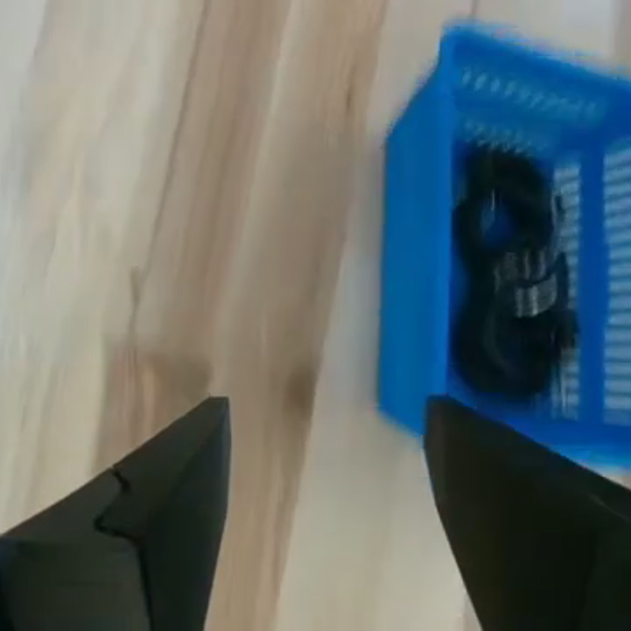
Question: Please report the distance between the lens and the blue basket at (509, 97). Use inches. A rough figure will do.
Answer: 9 inches.

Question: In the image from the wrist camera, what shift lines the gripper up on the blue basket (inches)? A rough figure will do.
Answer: Right 3 inches / up 2 inches.

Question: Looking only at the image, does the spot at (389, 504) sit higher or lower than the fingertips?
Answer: Lower.

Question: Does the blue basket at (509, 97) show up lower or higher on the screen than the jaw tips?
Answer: Higher.

